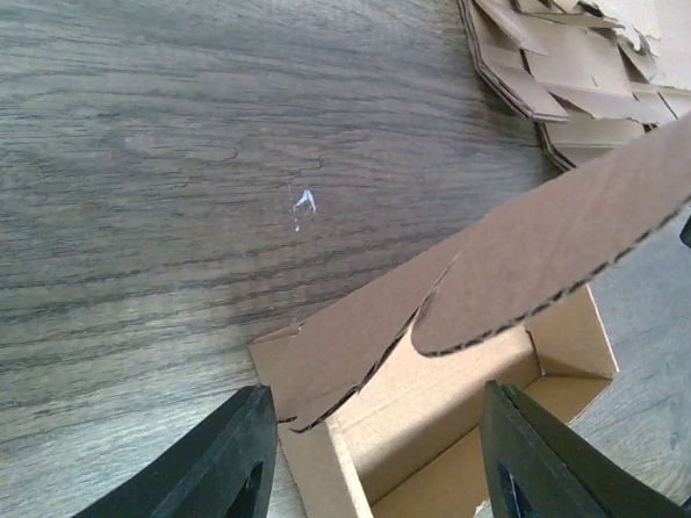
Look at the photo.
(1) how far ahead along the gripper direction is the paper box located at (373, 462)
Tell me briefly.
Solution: 81 mm or so.
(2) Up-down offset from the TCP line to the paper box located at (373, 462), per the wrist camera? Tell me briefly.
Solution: Moving 113 mm down aligns it.
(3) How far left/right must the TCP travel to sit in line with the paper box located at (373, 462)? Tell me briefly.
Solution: Approximately 2 mm left.
